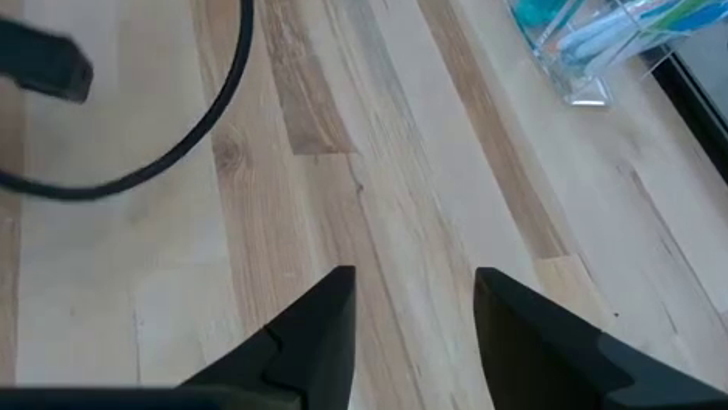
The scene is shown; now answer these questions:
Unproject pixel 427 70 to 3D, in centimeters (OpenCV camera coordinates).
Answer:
(4.6, -9.7, 36.3)

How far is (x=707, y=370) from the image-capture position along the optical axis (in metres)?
0.305

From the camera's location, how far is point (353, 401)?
0.756 feet

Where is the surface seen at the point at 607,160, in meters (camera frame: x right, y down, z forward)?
(0.184, -0.034, 0.377)

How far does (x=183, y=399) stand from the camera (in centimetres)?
3.5

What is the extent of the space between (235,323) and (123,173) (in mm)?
95

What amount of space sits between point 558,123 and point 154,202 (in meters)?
0.290

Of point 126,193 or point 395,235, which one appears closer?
point 126,193

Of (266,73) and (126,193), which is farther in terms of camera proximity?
(266,73)

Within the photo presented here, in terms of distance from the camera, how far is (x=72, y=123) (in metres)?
0.256

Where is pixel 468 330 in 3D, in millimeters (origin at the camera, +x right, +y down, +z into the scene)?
(55, 66, 268)

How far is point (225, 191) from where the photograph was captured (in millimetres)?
264

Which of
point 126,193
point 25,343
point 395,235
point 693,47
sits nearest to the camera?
point 25,343

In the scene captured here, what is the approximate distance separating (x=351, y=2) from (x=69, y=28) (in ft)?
0.622

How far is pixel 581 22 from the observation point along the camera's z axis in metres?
0.390

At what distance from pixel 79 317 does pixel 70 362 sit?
19 mm

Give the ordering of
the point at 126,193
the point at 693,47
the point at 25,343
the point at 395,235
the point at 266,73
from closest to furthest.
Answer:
the point at 25,343 → the point at 126,193 → the point at 395,235 → the point at 266,73 → the point at 693,47

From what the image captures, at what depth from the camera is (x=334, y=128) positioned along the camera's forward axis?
1.013 ft

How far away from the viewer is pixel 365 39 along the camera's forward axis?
358mm

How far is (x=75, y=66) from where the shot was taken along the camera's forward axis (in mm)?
184

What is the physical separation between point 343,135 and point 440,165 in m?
0.064

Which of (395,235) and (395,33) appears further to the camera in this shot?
(395,33)

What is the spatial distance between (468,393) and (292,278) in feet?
0.341
